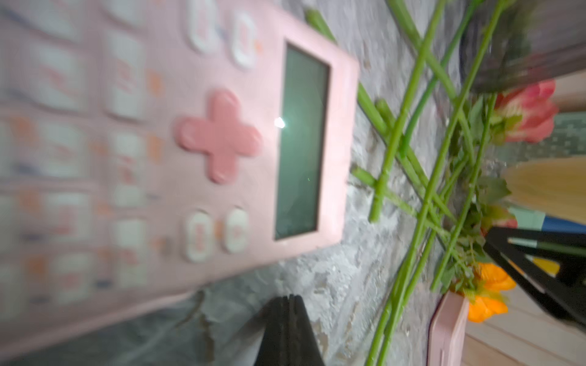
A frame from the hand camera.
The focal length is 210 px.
Input: How much space is there between your fingertips and the green stem seen at <420, 62>?
Output: About 6.3 inches.
Input: Fingertips: closer than 6 inches to the pink calculator seen at <178, 109>? Reply YES or NO.
Output: YES.
